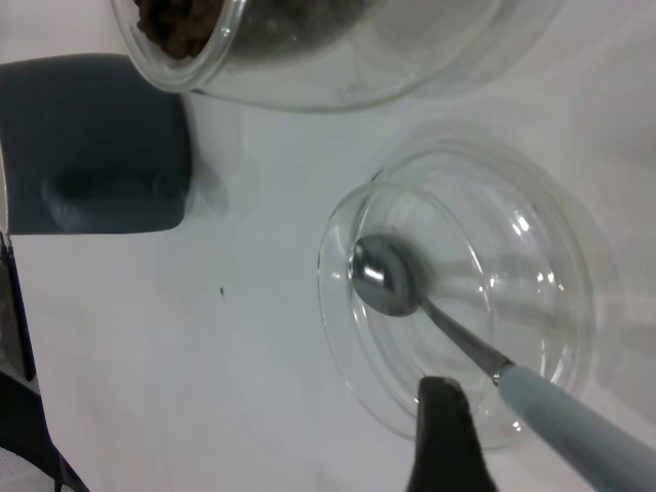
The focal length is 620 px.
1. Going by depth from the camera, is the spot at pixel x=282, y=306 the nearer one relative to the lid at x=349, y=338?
No
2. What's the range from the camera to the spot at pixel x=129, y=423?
52.6 cm
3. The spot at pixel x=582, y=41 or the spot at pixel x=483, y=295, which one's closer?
The spot at pixel x=582, y=41
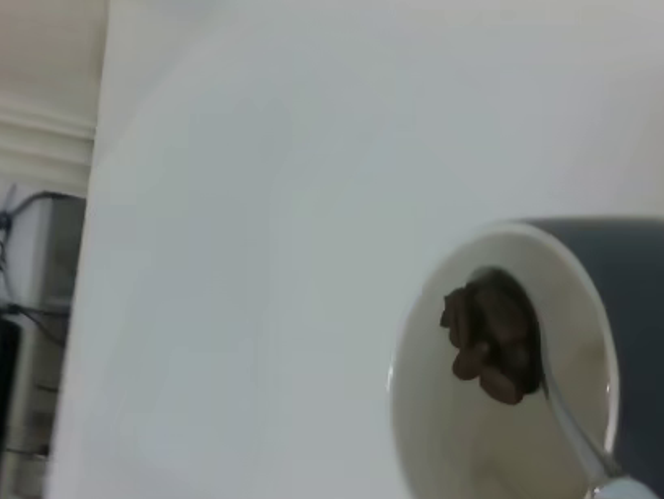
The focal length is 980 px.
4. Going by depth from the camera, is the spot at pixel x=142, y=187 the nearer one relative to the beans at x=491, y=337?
No
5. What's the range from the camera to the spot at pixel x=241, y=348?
52.6 cm
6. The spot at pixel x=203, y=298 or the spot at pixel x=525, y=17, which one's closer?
The spot at pixel x=525, y=17
